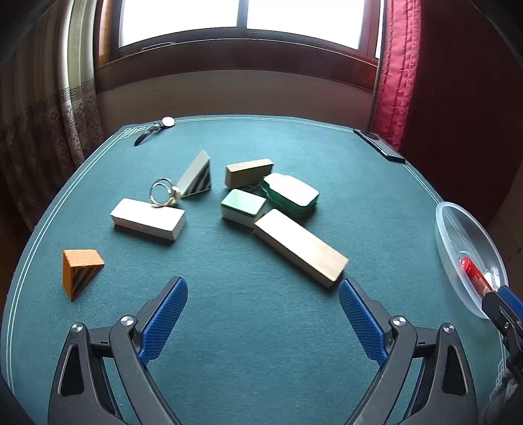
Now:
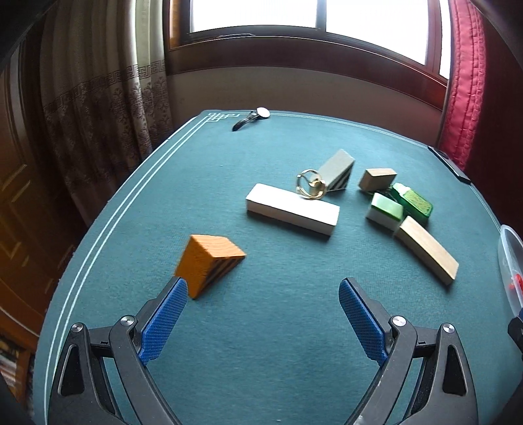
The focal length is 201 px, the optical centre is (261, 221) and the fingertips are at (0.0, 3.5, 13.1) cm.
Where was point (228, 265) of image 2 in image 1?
[88, 272]
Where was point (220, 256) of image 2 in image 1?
[77, 265]
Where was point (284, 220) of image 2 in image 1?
[139, 230]
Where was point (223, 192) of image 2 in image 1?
[104, 210]
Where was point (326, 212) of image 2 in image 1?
[167, 218]
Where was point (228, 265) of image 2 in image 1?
[88, 273]
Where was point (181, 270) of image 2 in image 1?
[63, 278]
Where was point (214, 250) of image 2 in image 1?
[75, 261]
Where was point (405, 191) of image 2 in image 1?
[280, 182]
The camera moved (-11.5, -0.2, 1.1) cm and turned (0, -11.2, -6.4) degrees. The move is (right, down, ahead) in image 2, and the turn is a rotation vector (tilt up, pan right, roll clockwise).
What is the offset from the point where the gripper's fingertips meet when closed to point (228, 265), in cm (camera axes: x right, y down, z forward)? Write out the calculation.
In image 1: (88, 272)
Lens distortion: too large to triangulate
Depth by eye ≈ 15.3 cm
Right of the camera = (x - centre x) × depth / focal length = (228 - 261) × 15.3 / 201 = -2.5 cm
Down from the camera = (y - centre y) × depth / focal length = (265 - 221) × 15.3 / 201 = 3.3 cm
Offset = (right, down, depth) - fingertips = (-2.5, 3.3, 15.3) - (0.0, 3.5, 13.1) = (-2.5, -0.2, 2.2) cm
Would closing now pinch that exact spot? no
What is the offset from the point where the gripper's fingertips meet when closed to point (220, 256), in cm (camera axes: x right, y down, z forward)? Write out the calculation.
In image 1: (77, 265)
Lens distortion: too large to triangulate
Depth by eye ≈ 13.9 cm
Right of the camera ≈ -3.0 cm
Down from the camera ≈ 2.5 cm
Offset = (right, down, depth) - fingertips = (-3.0, 2.5, 13.9) - (0.0, 3.5, 13.1) = (-3.0, -1.0, 0.8) cm
Would closing now pinch that exact spot? maybe
